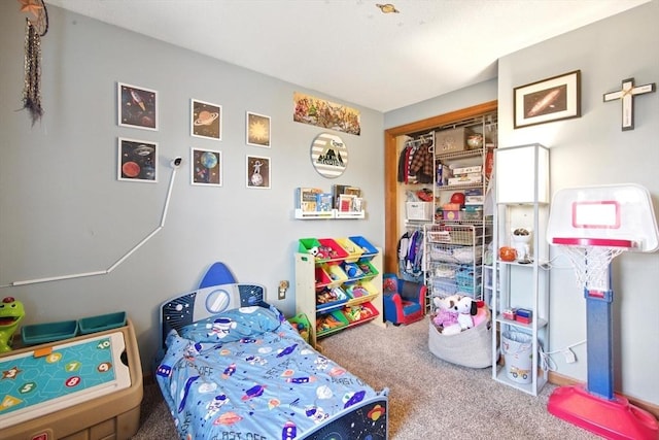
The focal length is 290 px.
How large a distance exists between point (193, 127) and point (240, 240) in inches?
39.7

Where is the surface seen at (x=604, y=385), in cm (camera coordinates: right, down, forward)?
(165, 99, 173)

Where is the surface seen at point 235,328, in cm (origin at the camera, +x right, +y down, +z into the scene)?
(-73, 84, 223)

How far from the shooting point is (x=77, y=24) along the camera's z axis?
187 cm

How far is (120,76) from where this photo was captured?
2010 mm

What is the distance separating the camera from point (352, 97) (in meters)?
3.26

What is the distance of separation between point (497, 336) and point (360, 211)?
5.88 ft

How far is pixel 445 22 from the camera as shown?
1948 millimetres

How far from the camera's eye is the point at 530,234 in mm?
2230

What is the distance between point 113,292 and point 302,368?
1406 millimetres

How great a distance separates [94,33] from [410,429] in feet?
10.5

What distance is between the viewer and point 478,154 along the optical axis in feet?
12.0

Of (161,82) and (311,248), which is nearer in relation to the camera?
(161,82)

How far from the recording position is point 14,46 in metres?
1.71

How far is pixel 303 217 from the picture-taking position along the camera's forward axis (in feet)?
9.58

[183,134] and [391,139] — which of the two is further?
[391,139]

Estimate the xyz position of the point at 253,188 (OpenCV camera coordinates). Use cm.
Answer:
(-69, -29, 265)

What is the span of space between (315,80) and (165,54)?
1.29m

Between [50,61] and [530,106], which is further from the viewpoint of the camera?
[530,106]

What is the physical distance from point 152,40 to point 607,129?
10.7ft

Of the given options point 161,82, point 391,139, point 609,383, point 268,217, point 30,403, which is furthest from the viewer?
point 391,139

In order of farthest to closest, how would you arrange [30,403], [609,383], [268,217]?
[268,217] > [609,383] > [30,403]

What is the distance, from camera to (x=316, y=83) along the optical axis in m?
2.91
